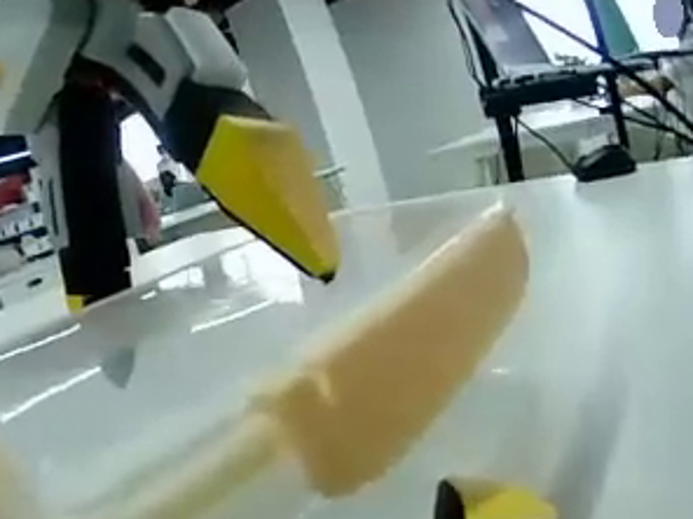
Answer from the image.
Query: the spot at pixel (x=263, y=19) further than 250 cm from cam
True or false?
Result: True
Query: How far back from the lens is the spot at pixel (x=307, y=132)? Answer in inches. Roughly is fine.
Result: In camera coordinates, the spot at pixel (x=307, y=132) has a depth of 176 in.
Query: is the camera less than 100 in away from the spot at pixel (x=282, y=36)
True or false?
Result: False
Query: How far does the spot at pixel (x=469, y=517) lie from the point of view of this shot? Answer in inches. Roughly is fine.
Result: Along the camera's viewing axis, the spot at pixel (x=469, y=517) is 3 in out.
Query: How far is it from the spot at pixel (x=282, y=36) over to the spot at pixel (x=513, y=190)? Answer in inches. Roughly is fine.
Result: The Euclidean distance from the spot at pixel (x=282, y=36) to the spot at pixel (x=513, y=190) measures 164 in.
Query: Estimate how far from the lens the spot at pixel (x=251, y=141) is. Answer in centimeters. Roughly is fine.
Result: The camera sees the spot at pixel (x=251, y=141) at a depth of 13 cm.
